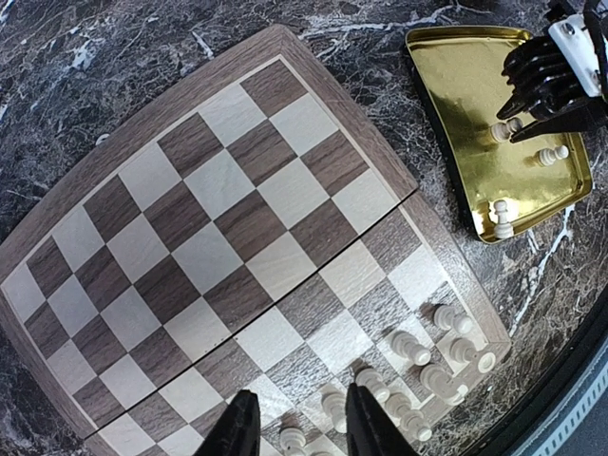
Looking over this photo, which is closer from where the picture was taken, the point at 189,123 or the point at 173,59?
the point at 189,123

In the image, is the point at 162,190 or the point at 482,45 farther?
the point at 482,45

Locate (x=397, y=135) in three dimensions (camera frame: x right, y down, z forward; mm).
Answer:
(73, -67, 219)

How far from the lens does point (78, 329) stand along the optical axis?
16.7 centimetres

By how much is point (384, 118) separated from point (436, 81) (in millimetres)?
59

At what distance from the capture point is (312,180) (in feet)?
0.608

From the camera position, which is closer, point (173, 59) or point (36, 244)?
point (36, 244)

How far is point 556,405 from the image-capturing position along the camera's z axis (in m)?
0.226

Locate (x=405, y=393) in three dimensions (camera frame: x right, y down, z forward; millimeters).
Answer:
(71, 107, 186)

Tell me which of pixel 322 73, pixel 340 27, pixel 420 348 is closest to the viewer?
pixel 420 348

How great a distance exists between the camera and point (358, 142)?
7.44 inches

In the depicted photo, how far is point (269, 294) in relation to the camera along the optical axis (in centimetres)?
18.0

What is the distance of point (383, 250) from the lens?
18.7cm

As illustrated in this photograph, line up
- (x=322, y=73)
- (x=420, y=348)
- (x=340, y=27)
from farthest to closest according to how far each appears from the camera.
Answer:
(x=340, y=27), (x=322, y=73), (x=420, y=348)

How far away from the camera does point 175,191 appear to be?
0.583 feet

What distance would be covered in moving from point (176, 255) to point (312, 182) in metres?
0.088

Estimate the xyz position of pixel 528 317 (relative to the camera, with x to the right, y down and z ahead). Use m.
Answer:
(0.201, 0.077, 0.225)

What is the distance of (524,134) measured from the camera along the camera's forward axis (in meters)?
0.188

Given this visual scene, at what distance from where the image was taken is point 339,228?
18.5 centimetres

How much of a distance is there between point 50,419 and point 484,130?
1.394 feet

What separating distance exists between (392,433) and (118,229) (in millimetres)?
175

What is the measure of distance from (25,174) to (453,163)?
0.323m

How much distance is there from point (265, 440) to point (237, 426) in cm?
13.4
